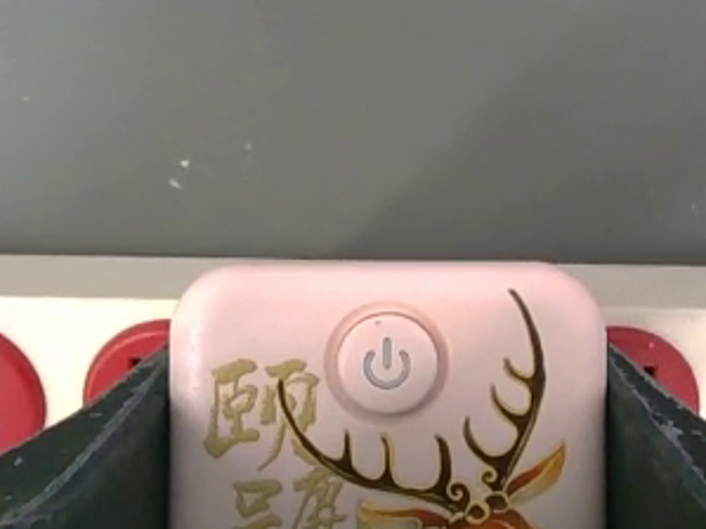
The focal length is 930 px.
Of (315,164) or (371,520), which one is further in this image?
(315,164)

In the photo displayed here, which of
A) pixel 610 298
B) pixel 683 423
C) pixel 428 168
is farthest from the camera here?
pixel 428 168

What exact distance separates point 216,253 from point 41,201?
1.61 inches

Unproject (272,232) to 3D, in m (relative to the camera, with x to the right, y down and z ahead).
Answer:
(-0.018, -0.007, 0.213)

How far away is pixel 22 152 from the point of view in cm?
21.2

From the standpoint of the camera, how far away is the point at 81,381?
192 mm

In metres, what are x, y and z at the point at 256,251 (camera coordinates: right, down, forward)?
(-0.022, -0.003, 0.214)

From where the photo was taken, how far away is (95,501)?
0.10 metres

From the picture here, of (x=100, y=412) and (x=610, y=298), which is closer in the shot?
(x=100, y=412)

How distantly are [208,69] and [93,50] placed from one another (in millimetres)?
26

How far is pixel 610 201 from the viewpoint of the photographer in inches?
8.20

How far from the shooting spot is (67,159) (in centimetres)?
21.2

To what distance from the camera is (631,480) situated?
0.379ft

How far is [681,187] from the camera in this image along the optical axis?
207mm

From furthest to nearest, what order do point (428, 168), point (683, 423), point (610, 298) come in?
point (428, 168) → point (610, 298) → point (683, 423)

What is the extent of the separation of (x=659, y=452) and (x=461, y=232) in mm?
111

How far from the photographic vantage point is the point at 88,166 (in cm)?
21.2

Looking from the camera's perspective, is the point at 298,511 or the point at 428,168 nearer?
the point at 298,511

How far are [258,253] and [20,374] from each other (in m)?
0.06

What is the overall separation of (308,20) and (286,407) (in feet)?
0.36

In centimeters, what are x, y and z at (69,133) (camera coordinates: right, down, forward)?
(-6.3, -2.9, 21.1)

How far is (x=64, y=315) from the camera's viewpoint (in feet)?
0.62

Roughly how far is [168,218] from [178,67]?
0.03m
